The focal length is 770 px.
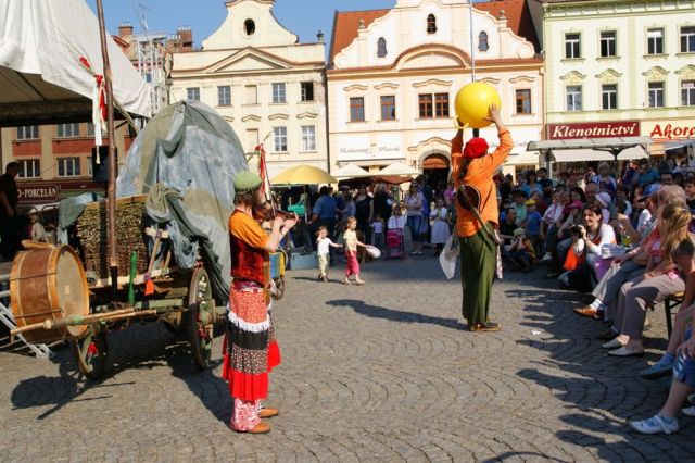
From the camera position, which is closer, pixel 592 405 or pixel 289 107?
pixel 592 405

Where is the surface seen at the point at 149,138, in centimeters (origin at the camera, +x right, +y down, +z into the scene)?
(-221, -104, 856)

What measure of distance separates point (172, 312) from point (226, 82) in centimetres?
4289

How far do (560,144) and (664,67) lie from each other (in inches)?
898

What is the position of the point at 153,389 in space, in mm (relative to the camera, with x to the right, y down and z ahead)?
(-1699, 1385, 6727)

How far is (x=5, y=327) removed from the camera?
32.8 feet

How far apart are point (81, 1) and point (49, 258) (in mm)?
6194

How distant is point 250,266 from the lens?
550cm

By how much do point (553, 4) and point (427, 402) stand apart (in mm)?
42834

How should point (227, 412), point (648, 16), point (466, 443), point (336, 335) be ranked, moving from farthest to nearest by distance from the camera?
point (648, 16)
point (336, 335)
point (227, 412)
point (466, 443)

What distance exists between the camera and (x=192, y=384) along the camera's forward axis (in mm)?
6844

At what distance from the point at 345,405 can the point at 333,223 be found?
13.4 metres

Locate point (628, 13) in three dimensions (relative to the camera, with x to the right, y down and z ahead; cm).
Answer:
(1623, -1259, 4438)

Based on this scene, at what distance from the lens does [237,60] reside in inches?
1886

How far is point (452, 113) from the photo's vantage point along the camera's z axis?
4662cm

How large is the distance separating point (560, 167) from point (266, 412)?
38.1m

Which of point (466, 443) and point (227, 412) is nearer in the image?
point (466, 443)

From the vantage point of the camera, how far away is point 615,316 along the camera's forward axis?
7750 millimetres

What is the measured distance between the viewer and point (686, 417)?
522 cm

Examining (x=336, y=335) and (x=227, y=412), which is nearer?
(x=227, y=412)

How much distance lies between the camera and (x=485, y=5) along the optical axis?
5016 cm

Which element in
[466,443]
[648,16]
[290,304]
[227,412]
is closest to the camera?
[466,443]

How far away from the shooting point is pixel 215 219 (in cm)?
777
